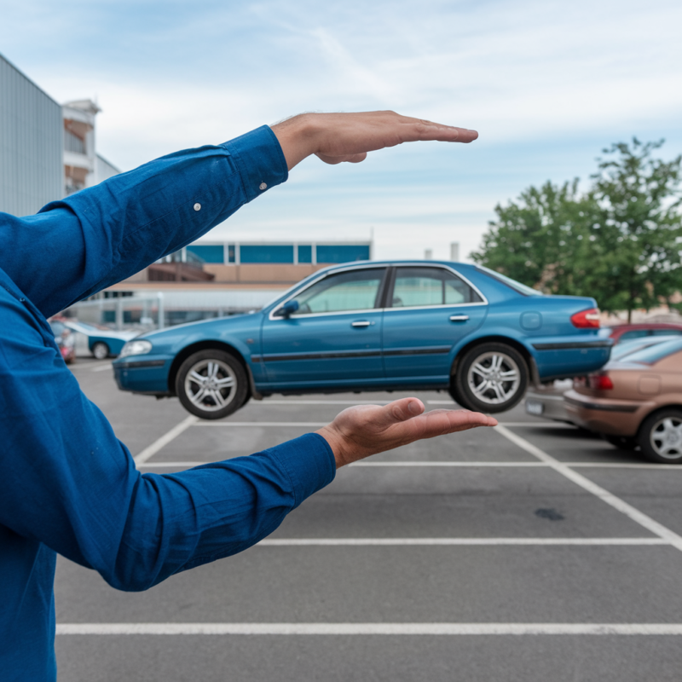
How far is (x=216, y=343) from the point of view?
580 cm

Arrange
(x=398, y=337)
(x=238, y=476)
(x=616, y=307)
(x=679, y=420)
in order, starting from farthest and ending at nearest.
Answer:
1. (x=616, y=307)
2. (x=679, y=420)
3. (x=398, y=337)
4. (x=238, y=476)

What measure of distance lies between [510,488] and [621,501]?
3.70 ft

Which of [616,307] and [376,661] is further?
[616,307]

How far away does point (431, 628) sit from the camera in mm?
3807

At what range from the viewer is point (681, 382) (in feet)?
27.2

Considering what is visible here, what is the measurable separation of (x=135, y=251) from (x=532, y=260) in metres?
17.2

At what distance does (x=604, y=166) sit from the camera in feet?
71.6

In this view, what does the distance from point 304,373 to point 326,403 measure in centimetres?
1028

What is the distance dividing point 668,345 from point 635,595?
544 cm

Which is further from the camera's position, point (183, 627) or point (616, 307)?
point (616, 307)

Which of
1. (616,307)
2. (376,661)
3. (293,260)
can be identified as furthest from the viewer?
(293,260)

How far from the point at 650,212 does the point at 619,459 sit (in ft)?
47.3

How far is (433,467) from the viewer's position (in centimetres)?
841

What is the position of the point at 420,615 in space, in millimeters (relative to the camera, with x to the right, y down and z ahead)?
(474, 1629, 4000)

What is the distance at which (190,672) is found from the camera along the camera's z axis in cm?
336

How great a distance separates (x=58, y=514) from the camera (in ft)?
1.92

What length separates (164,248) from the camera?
31.1 inches

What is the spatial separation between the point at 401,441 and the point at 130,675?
324 centimetres

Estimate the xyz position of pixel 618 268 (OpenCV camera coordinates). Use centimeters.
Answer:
(756, -196, 1833)

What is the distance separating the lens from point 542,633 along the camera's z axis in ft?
12.2

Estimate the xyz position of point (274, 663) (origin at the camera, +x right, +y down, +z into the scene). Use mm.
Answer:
(-338, 1651, 3443)

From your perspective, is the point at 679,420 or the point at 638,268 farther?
the point at 638,268
